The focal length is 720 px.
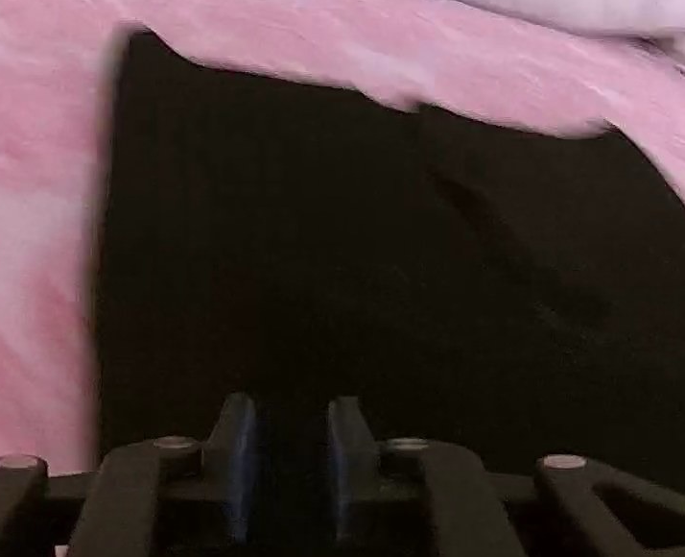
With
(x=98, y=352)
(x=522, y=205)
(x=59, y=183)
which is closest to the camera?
(x=98, y=352)

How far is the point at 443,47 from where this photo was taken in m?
0.65

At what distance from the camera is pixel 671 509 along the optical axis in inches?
3.19

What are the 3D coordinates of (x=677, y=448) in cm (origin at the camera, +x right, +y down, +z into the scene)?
(14.7, 7.5, 28.2)

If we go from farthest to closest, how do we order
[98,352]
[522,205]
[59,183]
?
[522,205]
[59,183]
[98,352]

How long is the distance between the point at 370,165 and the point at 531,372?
6.56 inches

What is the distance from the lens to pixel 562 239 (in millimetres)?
401

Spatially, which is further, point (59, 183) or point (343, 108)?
point (343, 108)

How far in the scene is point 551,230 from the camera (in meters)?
0.41

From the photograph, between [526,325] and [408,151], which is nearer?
[526,325]

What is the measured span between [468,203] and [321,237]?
0.11 m

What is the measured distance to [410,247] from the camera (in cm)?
34.5

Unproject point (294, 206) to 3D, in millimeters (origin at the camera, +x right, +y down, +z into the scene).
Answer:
(-23, -34, 341)

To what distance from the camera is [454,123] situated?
0.49m

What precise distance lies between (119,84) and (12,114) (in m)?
0.07

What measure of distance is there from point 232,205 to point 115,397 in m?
0.12

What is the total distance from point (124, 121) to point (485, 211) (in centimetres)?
20.6

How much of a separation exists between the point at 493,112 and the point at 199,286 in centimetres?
37.1

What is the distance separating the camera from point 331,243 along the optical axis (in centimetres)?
32.6

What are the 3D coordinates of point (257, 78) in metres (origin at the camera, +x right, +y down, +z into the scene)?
(-0.054, -0.129, 0.447)

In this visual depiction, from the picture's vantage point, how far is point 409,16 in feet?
2.24

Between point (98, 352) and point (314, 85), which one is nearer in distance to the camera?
point (98, 352)

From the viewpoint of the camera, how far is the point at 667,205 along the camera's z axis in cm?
49.8
